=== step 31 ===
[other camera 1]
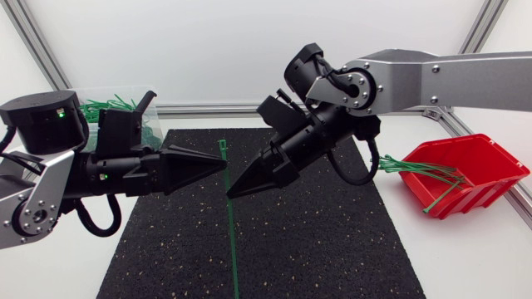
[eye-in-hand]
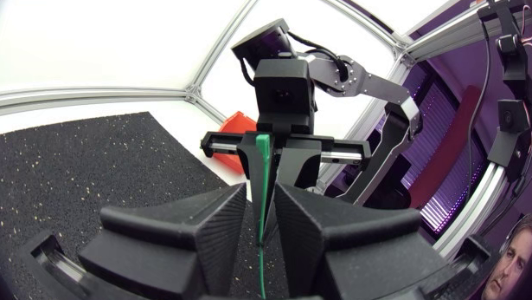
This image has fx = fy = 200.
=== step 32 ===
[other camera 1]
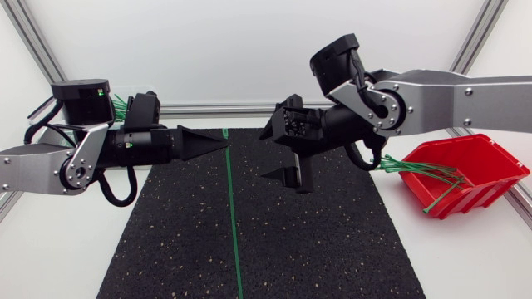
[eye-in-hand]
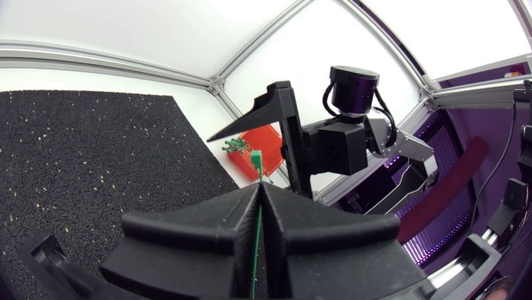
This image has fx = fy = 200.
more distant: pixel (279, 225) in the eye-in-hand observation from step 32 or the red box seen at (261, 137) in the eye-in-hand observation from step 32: The red box seen at (261, 137) in the eye-in-hand observation from step 32
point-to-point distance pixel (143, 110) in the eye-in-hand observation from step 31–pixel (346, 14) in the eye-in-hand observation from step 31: 904 mm
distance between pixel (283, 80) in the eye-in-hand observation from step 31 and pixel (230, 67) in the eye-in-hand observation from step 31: 780 mm
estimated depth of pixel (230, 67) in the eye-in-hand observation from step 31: 833 mm
